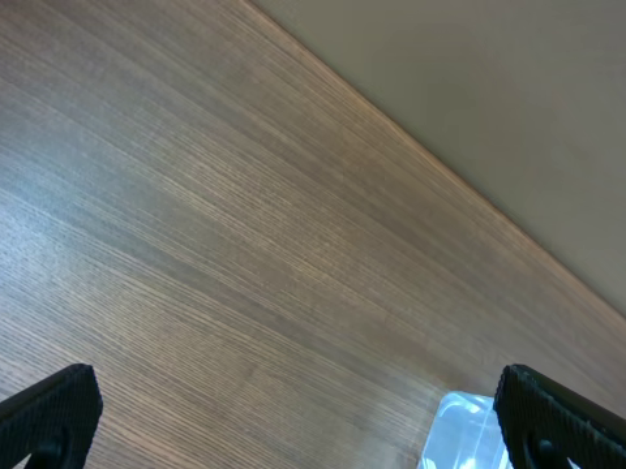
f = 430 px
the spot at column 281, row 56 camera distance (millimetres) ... 413
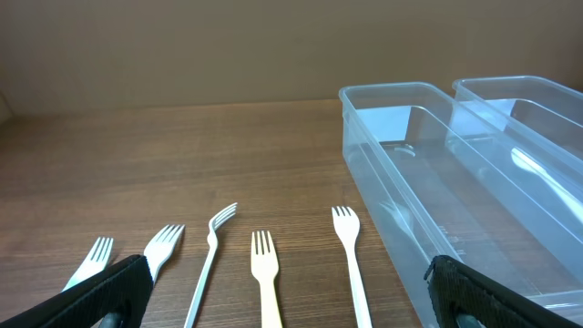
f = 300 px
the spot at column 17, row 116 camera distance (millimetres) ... 597
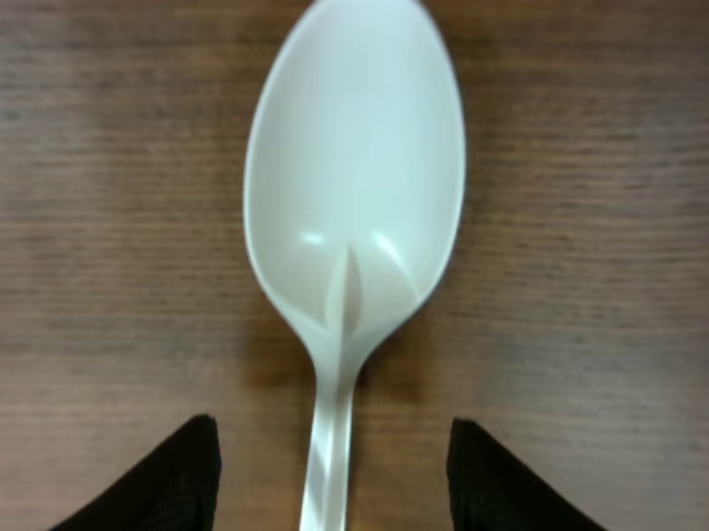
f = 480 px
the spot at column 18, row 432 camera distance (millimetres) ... 110
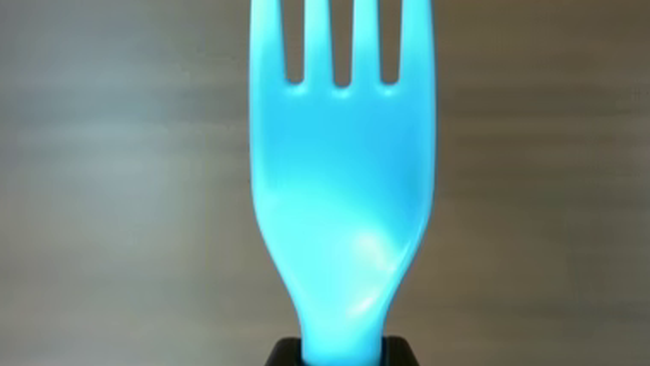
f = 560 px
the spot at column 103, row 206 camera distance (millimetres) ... 246
